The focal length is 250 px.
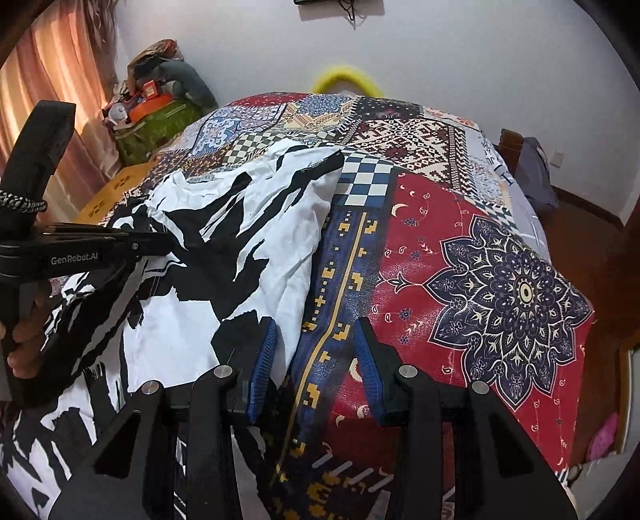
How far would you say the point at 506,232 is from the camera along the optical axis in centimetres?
12.2

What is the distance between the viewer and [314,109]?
0.487 meters

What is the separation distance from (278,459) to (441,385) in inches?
3.37

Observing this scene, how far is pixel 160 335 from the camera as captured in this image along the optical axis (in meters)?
0.134

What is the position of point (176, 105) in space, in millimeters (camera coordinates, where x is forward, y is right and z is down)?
(1149, -853, -1011)

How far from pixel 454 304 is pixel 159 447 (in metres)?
0.136

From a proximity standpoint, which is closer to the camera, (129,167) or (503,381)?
(503,381)

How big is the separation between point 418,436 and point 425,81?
1360mm

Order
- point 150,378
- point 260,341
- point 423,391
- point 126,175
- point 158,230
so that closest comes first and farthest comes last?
point 423,391, point 260,341, point 150,378, point 158,230, point 126,175

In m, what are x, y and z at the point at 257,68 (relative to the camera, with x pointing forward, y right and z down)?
(1.061, -0.309, -1.134)

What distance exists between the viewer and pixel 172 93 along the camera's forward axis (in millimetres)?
1082

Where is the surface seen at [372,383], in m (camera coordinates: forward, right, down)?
(0.077, 0.021, 0.040)

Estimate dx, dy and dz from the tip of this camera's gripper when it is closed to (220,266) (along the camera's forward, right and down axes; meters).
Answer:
(0.022, -0.059, -0.036)

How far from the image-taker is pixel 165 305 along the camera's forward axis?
148mm

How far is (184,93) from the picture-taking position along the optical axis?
3.715ft

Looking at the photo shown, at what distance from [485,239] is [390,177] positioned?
0.313 feet

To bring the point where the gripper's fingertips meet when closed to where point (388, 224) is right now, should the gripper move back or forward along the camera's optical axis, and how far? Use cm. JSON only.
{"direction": "forward", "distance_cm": 3.1}

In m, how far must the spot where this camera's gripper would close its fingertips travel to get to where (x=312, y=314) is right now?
0.011

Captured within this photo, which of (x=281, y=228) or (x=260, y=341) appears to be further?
(x=281, y=228)

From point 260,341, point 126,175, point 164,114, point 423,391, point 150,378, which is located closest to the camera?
point 423,391

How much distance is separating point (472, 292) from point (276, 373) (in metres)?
0.109

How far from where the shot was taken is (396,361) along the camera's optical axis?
3.25 inches

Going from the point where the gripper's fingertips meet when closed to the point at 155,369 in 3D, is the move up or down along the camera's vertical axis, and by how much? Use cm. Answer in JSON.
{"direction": "down", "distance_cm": 2.7}

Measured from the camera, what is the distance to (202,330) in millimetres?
132

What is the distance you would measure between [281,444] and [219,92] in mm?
1767

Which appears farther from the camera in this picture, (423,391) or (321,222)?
(321,222)

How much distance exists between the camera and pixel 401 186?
0.179 meters
